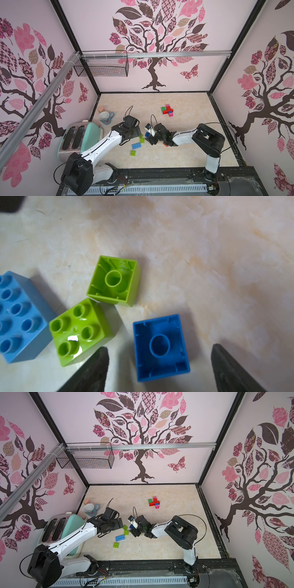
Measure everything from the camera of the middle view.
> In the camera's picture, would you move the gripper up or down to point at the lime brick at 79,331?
Needs to go up.
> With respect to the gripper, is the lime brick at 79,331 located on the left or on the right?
I'd say left.
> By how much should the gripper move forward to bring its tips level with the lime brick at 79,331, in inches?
Approximately 0.3 inches.
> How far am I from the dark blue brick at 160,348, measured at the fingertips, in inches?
Looks like 0.2 inches.
